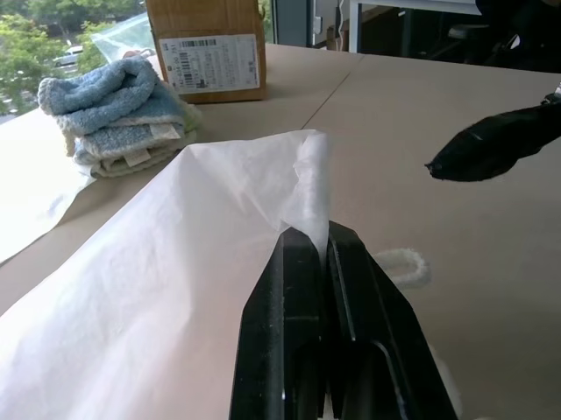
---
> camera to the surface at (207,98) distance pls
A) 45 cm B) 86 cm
A
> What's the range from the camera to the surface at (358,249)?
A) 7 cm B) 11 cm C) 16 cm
A
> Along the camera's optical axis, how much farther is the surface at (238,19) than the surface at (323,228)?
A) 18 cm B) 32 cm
B
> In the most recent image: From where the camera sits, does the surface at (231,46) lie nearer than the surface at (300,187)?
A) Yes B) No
B
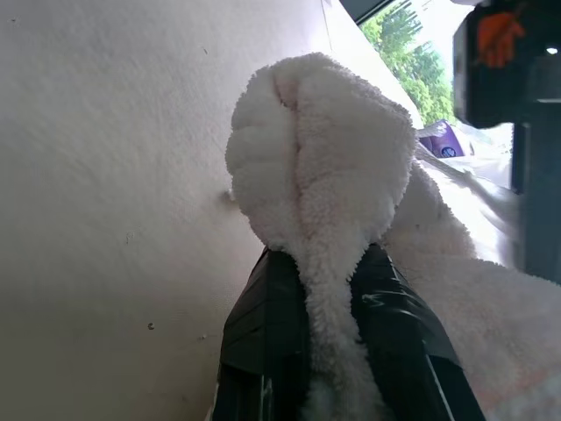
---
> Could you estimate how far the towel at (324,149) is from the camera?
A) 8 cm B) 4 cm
A
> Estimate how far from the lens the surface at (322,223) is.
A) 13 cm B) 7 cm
B
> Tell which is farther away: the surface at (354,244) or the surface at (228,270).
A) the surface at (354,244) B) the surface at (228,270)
B
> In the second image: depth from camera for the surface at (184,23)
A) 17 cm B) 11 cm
A
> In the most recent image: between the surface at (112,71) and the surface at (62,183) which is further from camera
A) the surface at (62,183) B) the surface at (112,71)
B
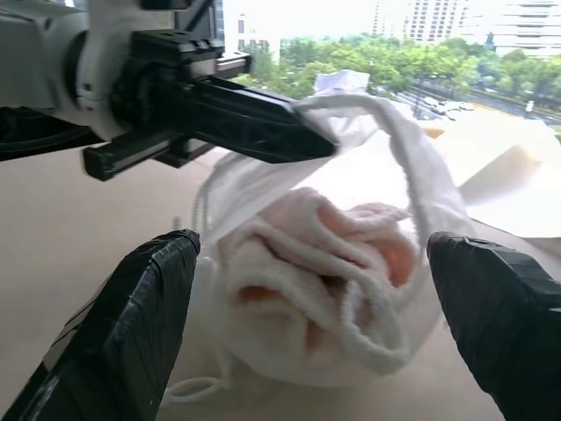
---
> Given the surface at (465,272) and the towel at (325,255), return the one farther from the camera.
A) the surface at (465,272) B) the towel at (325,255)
B
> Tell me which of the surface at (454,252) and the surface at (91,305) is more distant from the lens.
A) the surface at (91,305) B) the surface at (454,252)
B
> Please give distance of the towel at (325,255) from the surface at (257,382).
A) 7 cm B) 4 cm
A
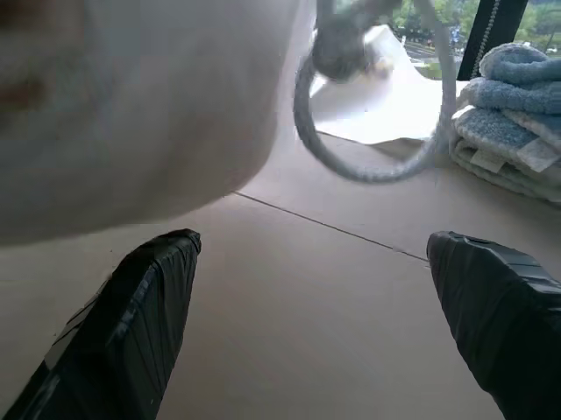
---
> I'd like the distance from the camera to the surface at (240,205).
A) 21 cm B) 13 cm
A
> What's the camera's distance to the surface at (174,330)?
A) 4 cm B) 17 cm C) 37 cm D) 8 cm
D
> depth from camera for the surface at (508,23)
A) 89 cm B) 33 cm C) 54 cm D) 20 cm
C
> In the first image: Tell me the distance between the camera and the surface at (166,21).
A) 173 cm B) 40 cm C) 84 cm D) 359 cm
B
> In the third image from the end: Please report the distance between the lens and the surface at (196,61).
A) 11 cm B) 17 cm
B
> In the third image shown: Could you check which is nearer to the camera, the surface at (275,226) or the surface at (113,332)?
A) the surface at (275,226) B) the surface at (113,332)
B
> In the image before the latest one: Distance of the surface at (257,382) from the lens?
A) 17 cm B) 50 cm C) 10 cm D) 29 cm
A
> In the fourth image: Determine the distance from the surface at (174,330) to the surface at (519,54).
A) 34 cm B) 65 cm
A
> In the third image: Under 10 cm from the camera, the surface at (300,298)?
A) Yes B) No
B
